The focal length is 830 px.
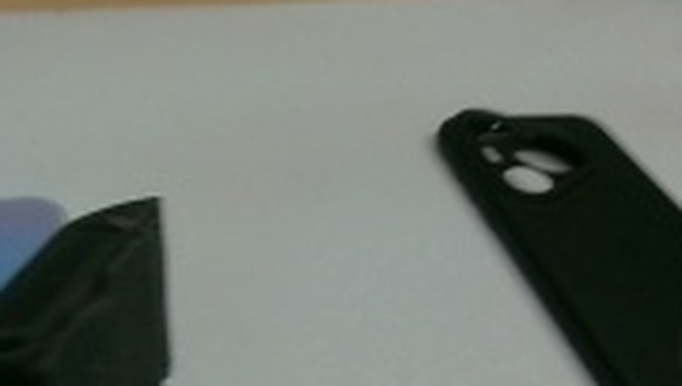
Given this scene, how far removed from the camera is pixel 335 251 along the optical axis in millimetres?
271

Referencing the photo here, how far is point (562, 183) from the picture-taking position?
304 mm

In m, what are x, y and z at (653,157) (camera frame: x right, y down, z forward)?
(0.136, -0.016, 0.357)

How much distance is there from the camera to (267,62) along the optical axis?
0.374 metres

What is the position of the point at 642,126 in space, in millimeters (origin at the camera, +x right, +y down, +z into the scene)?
(139, -30, 378)

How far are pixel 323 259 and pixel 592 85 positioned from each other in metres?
0.207

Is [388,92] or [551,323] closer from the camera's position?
[551,323]

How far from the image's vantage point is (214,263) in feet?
0.844

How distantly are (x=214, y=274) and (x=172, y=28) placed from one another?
174mm

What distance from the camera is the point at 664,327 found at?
9.77 inches

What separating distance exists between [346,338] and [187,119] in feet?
0.420

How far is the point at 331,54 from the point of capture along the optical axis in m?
0.391

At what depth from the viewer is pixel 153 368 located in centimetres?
9.0

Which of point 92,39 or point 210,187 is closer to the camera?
point 210,187

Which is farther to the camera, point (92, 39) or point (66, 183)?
point (92, 39)

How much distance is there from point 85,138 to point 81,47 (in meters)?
0.074

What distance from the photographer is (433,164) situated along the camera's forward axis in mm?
324
